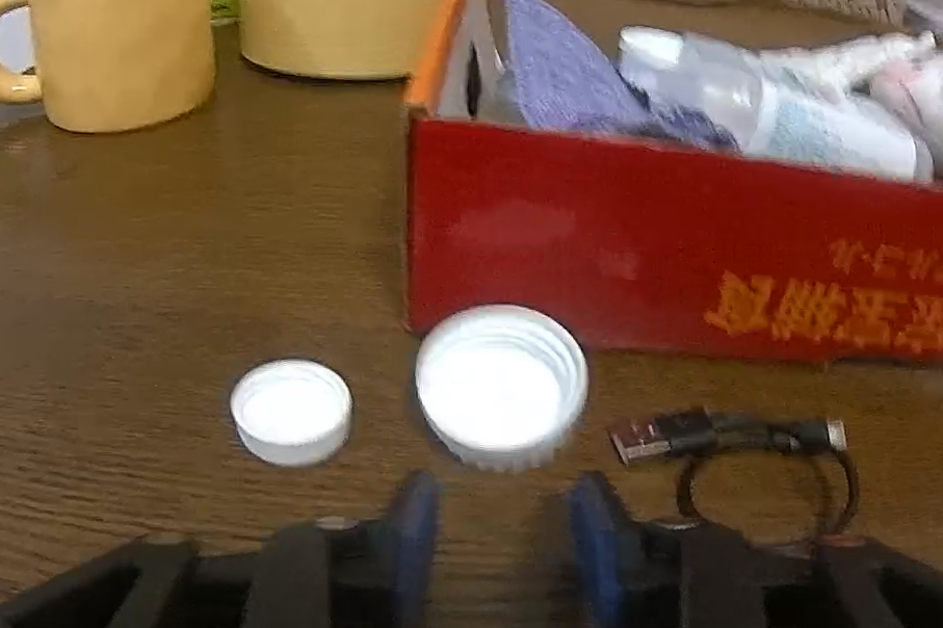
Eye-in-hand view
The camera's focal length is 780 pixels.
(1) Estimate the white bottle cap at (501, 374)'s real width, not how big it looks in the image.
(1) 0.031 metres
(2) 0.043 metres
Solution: 2
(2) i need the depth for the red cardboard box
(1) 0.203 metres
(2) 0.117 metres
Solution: 1
